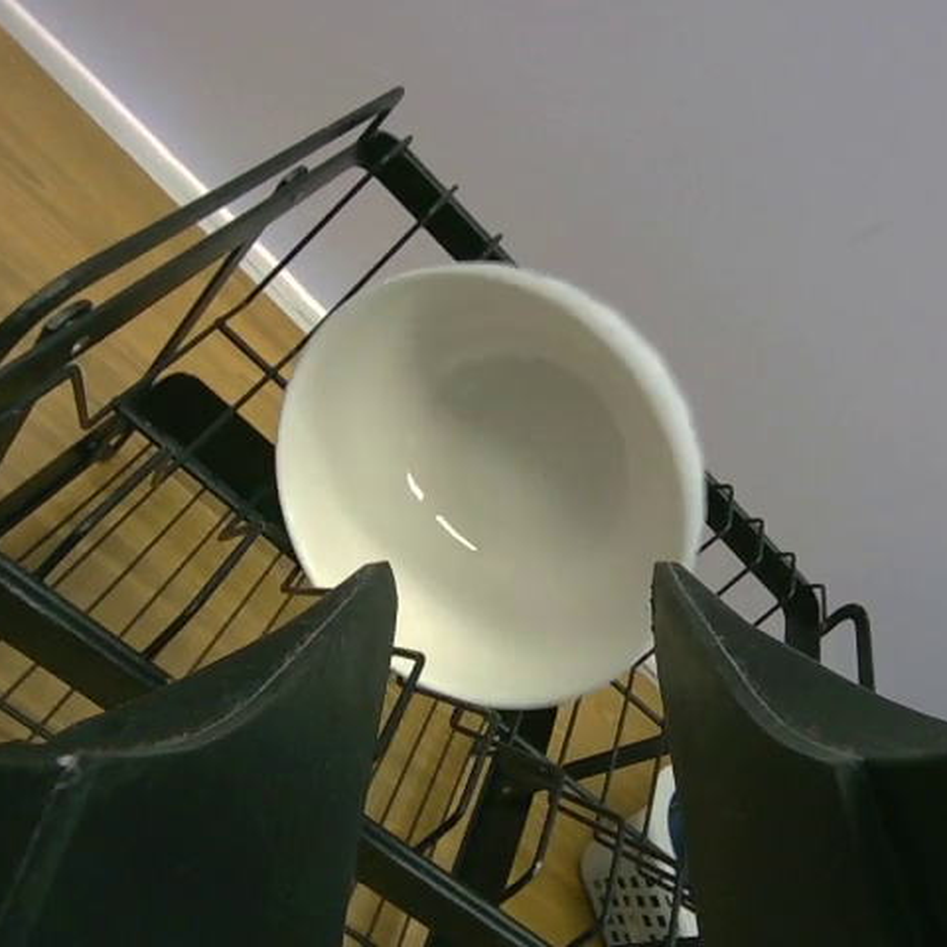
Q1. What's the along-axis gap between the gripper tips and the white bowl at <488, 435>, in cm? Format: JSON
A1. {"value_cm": 8.4}

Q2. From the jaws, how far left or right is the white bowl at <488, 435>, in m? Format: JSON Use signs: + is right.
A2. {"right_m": -0.013}

